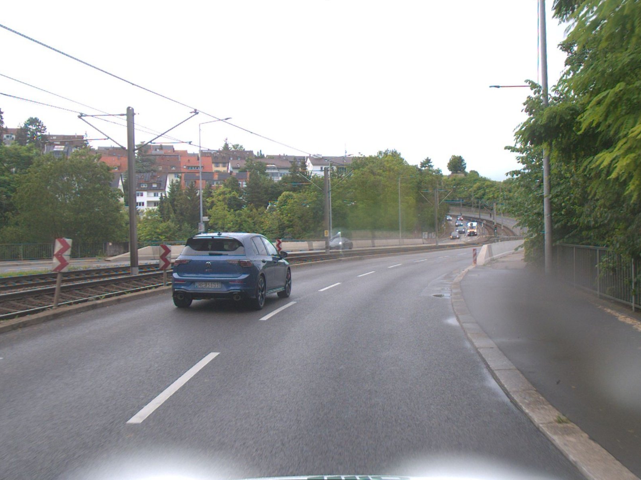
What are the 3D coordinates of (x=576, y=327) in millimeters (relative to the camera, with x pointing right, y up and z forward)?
(3780, -1229, 9536)

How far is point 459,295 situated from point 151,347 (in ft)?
26.5

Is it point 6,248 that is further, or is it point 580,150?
point 6,248

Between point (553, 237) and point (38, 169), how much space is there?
36.9 meters

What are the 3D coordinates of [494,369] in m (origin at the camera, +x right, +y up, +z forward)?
(2.01, -1.43, 7.49)

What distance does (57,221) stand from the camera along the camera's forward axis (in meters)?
48.0

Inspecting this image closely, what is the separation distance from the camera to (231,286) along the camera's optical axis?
37.6 ft

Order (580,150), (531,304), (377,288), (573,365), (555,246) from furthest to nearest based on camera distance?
(377,288)
(555,246)
(531,304)
(580,150)
(573,365)

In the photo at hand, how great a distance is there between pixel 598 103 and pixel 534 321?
416 centimetres

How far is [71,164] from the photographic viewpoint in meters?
42.5

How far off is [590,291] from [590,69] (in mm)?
7759

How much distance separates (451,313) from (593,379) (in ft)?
18.1

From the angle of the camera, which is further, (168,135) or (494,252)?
(494,252)

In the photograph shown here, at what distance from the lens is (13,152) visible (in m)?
50.5

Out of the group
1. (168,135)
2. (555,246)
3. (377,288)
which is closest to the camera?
(555,246)

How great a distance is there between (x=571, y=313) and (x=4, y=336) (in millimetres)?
8804

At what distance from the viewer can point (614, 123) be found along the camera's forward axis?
762cm

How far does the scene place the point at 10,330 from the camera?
9.52 meters

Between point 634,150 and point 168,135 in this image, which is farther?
point 168,135

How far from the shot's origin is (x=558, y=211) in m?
16.4

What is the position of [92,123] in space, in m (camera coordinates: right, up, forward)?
(-8.18, 3.97, 23.23)

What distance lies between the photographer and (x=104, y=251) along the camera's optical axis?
4565 cm

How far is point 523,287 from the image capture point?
51.5ft
